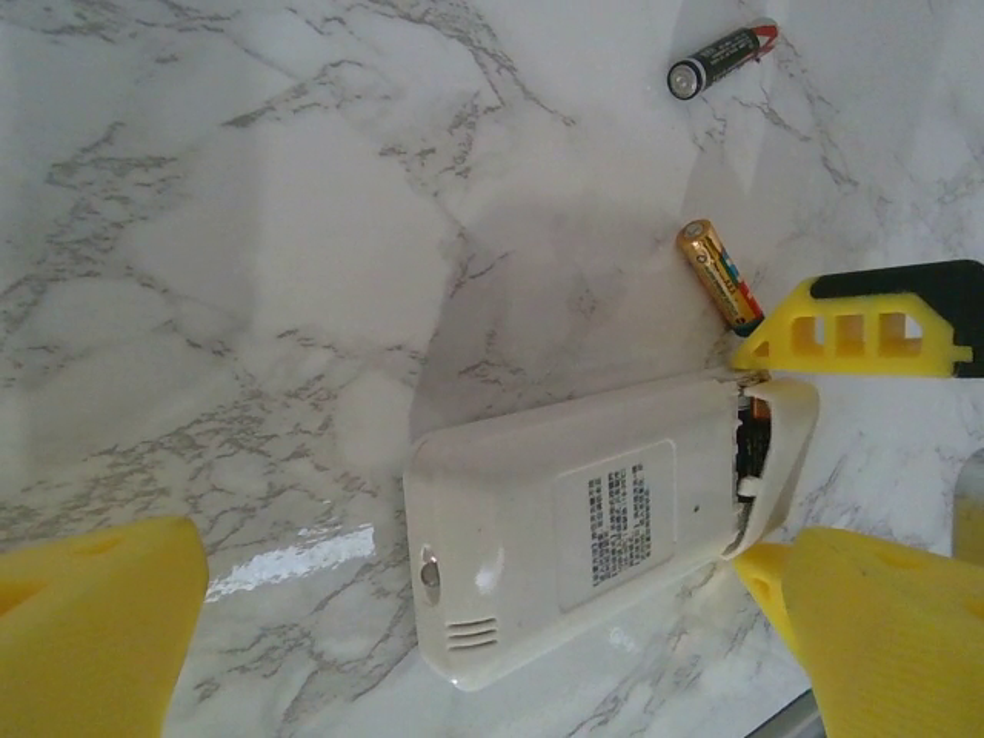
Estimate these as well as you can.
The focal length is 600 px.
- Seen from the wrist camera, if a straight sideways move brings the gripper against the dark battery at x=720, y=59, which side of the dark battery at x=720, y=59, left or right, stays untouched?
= right
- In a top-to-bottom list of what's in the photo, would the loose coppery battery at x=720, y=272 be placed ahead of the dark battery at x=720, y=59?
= no
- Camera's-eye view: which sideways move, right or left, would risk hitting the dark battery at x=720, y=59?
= right
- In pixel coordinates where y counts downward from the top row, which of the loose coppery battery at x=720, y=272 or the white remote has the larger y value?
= the white remote
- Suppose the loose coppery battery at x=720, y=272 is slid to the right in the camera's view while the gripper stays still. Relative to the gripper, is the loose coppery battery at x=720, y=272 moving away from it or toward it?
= away from it
